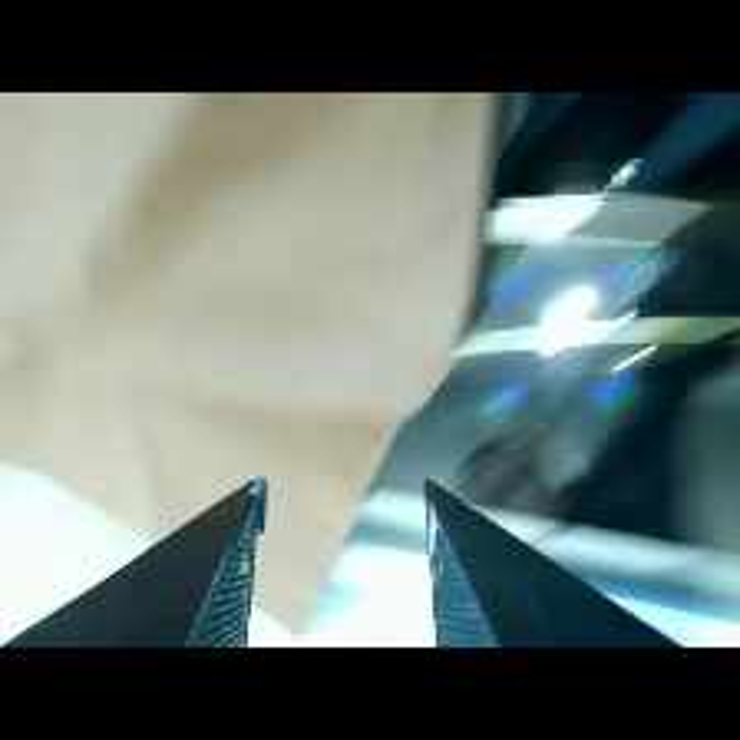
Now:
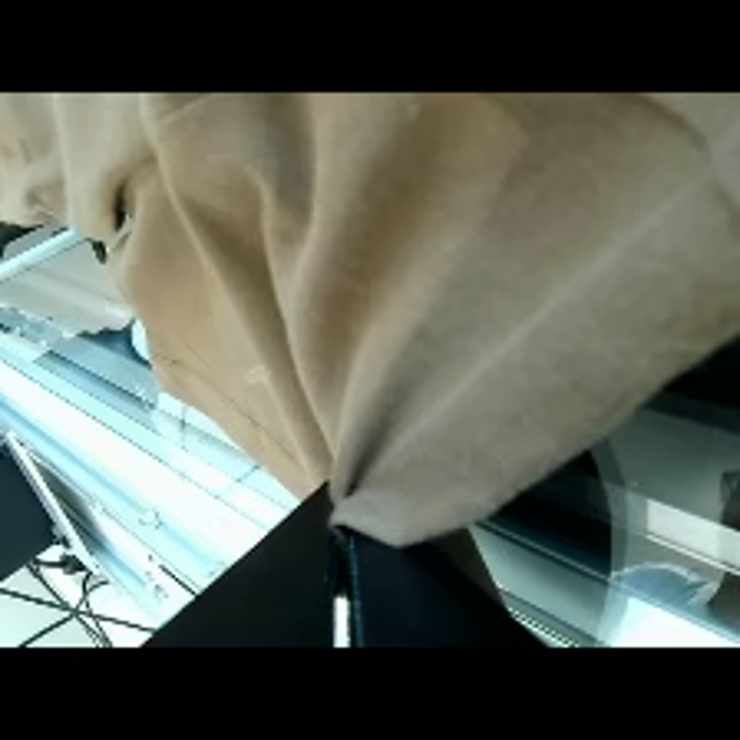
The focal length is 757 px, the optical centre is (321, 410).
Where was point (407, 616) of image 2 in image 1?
on the gripper
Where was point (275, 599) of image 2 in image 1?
on the gripper
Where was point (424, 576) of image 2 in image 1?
on the gripper
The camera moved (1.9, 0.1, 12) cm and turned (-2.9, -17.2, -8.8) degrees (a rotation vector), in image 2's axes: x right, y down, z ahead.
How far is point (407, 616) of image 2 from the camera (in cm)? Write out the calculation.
In image 1: it moves with the camera, so can't triangulate
Depth by eye: about 10.5 cm
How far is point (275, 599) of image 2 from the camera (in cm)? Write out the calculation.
In image 1: it moves with the camera, so can't triangulate
Depth by eye: about 11.0 cm
